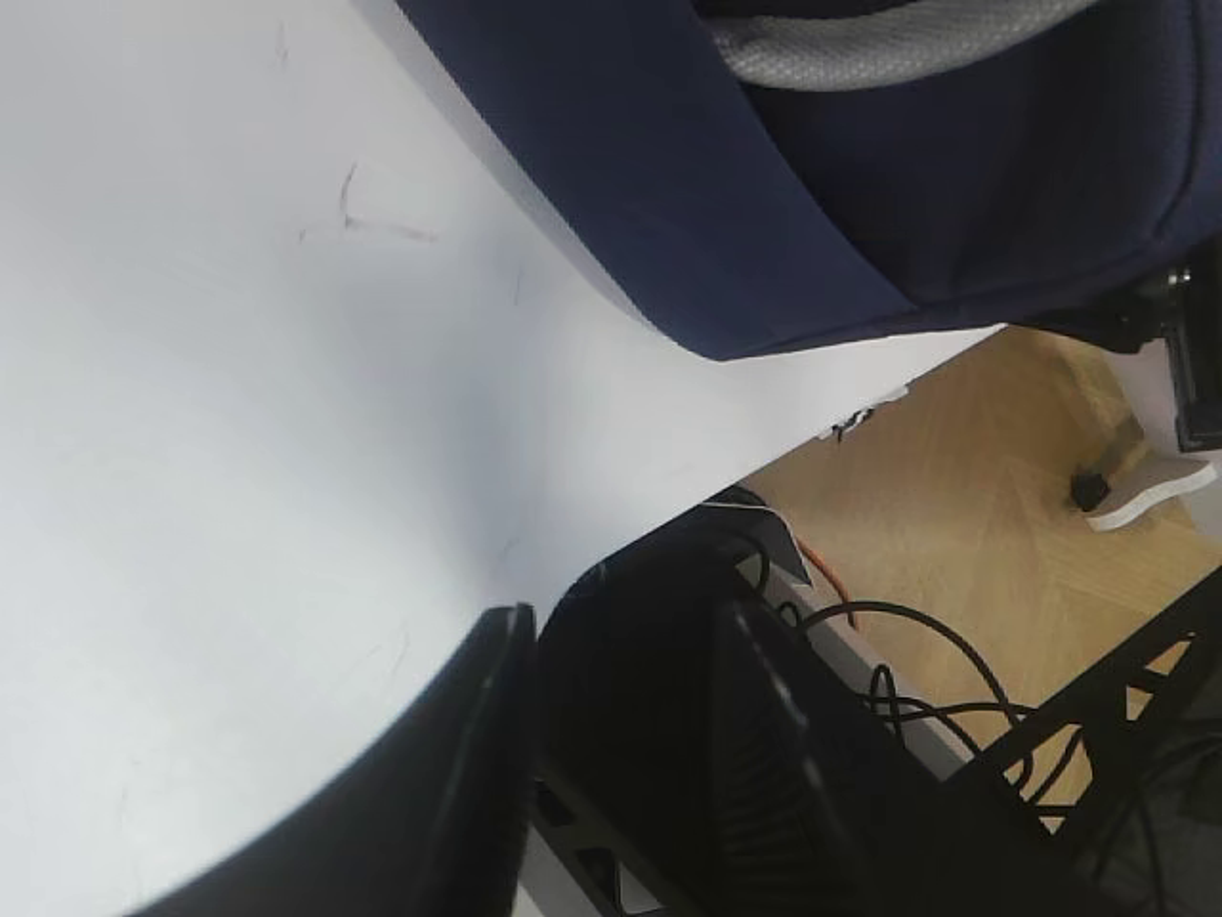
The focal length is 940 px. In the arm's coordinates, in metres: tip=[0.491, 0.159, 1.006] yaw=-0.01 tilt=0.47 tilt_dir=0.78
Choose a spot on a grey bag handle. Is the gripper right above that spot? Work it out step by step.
Grey bag handle: pixel (919, 39)
Spot straight below the gripper: (406, 493)
Offset right in the image ~ 0.086 m
Offset up in the image ~ 0.111 m
Image right, in the arm's axes = (cos(yaw), sin(yaw)) = (cos(-0.01), sin(-0.01)) = (1.000, -0.010)
Image up, in the arm's axes = (-sin(yaw), cos(yaw)) = (0.010, 1.000)
Move = offset right * image right + offset up * image up = 0.086 * (1.000, -0.010) + 0.111 * (0.010, 1.000) = (0.087, 0.110) m
Goal = tip + move = (0.491, 0.159) + (0.087, 0.110) = (0.578, 0.269) m
Length of the move = sqrt(0.087**2 + 0.110**2) = 0.140 m
Lined up (within 0.02 m)? 0.140 >= 0.02, so no
